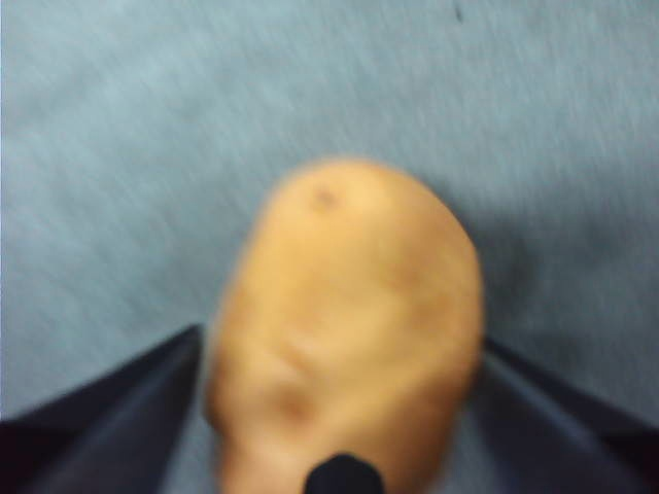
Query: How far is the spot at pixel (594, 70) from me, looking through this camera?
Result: The depth is 15.3 cm.
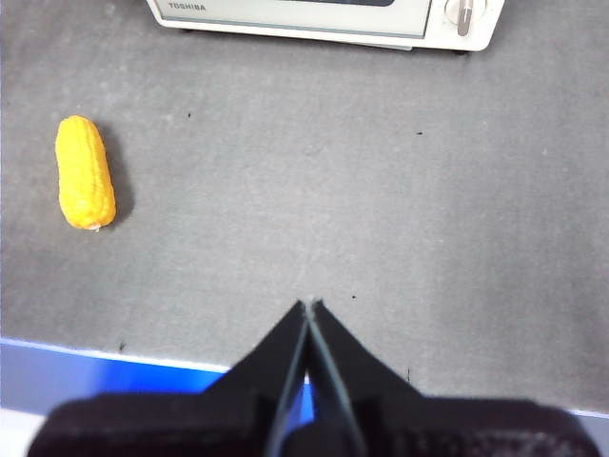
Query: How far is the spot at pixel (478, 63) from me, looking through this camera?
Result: The depth is 47.1 cm.
